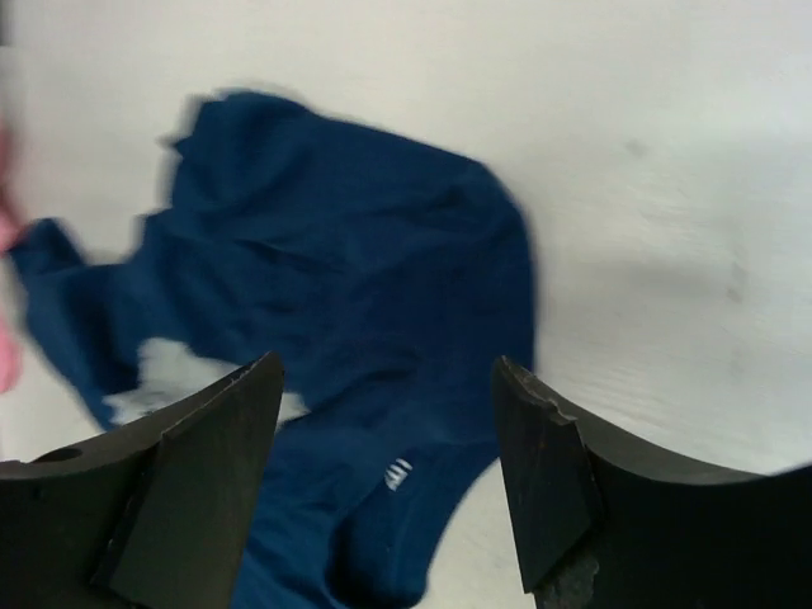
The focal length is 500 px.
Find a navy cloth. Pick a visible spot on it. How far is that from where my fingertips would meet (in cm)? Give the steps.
Where the fingertips would meet: at (385, 367), depth ≈ 14.9 cm
Navy cloth: at (359, 253), depth ≈ 29.4 cm
Ahead = object depth - fingertip depth = 29.4 - 14.9 = 14.5 cm
Right of the fingertips ≈ -2.1 cm
Down from the fingertips ≈ -5.1 cm
Distance = √(ahead² + right² + down²) = √(14.5² + (-2.1)² + (-5.1)²) = 15.5 cm
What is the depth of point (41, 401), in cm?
62.1
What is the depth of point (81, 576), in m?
0.063
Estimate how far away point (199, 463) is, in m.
0.092
